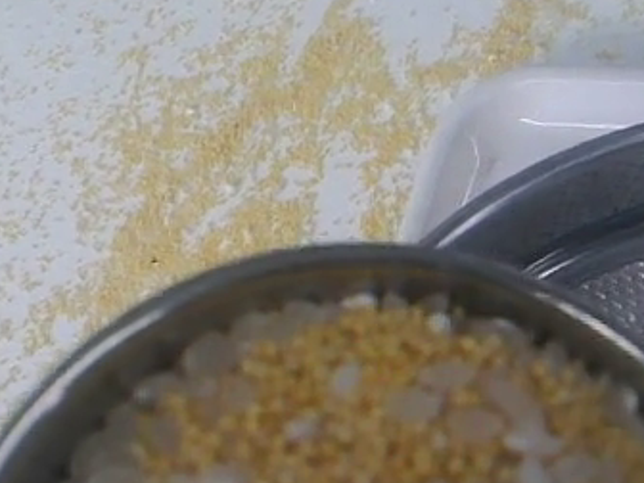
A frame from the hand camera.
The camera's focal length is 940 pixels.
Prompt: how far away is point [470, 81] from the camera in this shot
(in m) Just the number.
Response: 0.32

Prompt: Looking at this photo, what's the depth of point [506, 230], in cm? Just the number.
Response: 24

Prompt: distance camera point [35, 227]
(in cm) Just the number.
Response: 37

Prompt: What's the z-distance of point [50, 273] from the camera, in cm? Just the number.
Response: 35

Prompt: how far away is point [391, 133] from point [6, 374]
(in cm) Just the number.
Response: 16

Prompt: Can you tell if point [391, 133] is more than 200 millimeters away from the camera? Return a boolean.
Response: True

